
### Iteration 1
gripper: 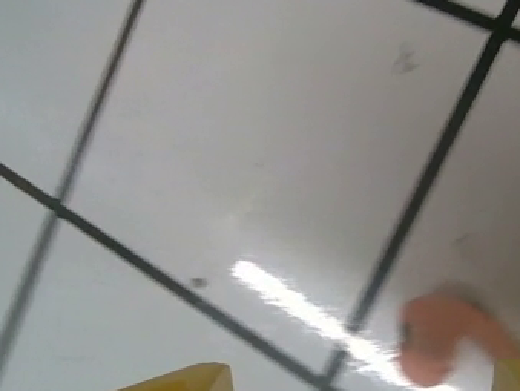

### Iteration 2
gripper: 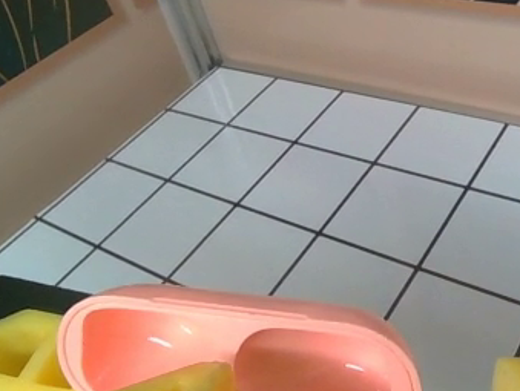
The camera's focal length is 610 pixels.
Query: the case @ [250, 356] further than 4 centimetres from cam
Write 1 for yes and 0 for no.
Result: 1
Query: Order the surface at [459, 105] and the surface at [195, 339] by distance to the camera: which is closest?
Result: the surface at [195, 339]
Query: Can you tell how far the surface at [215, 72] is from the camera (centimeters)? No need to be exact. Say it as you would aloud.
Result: eighty-two centimetres
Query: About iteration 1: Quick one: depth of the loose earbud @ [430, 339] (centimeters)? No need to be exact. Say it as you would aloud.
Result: fourteen centimetres
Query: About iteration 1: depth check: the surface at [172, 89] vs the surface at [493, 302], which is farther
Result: the surface at [172, 89]
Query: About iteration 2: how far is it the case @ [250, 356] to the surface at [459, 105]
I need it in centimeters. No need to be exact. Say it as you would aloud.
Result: fifty-eight centimetres
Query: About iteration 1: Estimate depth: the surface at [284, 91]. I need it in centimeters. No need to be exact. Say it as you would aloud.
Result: sixteen centimetres
